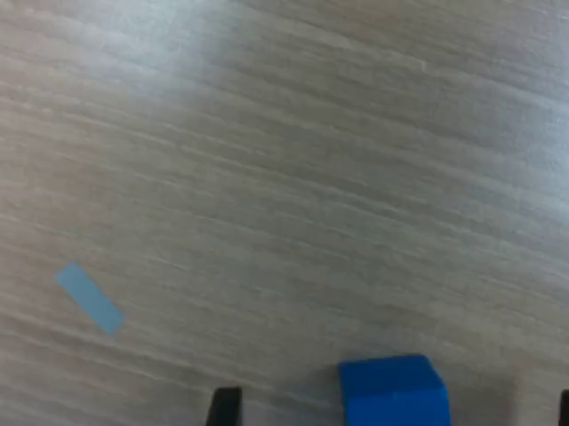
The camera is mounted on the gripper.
### What's the depth to pixel <191, 110>? [meters] Return JSON.
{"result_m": 0.157}

### Give me the range from the camera to pixel <454, 178>. [meters] Return JSON.
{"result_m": 0.159}

### Now find how far pixel <191, 110> is from pixel <297, 67>. [meters] Return JSON.
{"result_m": 0.033}

### please estimate depth for pixel <149, 244>
[meters] Return JSON.
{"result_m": 0.160}

